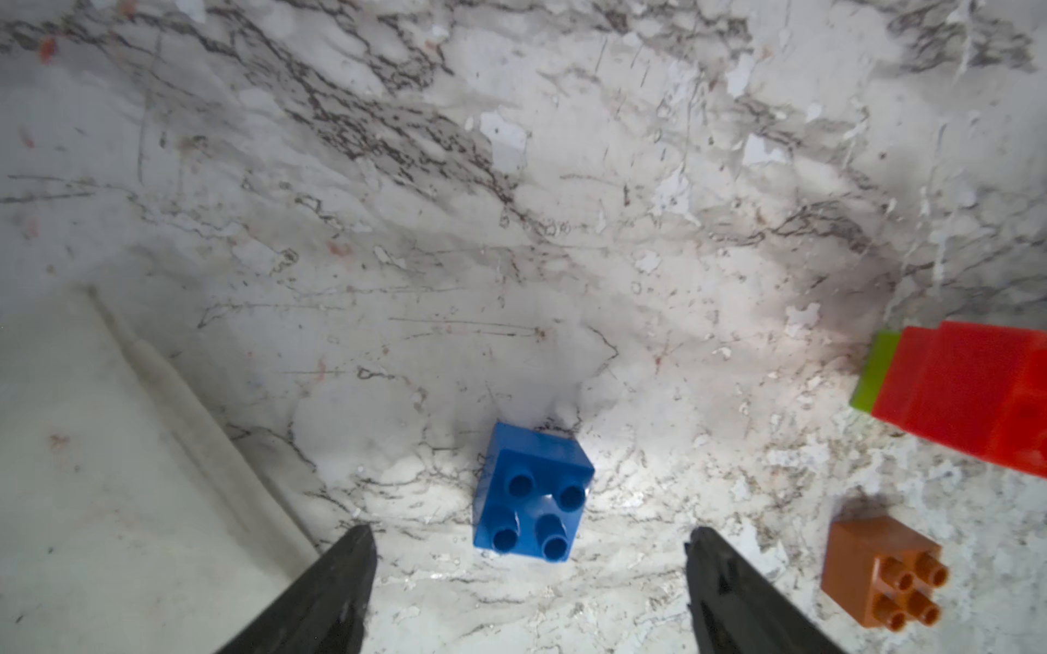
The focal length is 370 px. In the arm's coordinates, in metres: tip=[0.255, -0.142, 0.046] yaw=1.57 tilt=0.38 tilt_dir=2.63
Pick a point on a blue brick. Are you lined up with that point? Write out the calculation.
Blue brick: pixel (529, 505)
Where the gripper would land: (518, 507)
Error right in the picture ≈ 0.004 m
Error up in the picture ≈ -0.001 m
Picture right, in the arm's axes = (cos(yaw), sin(yaw)) = (cos(1.57), sin(1.57)) = (0.001, 1.000)
Picture up, in the arm's axes = (-sin(yaw), cos(yaw)) = (-1.000, 0.001)
Move = error right × picture right + error up × picture up = 0.004 × (0.001, 1.000) + (-0.001) × (-1.000, 0.001) = (0.001, 0.004) m
New position = tip + move = (0.255, -0.142) + (0.001, 0.004) = (0.256, -0.138) m
Length of the move = √(0.001² + 0.004²) = 0.004 m
Lined up (within 0.02 m)? 0.004 < 0.02, so yes
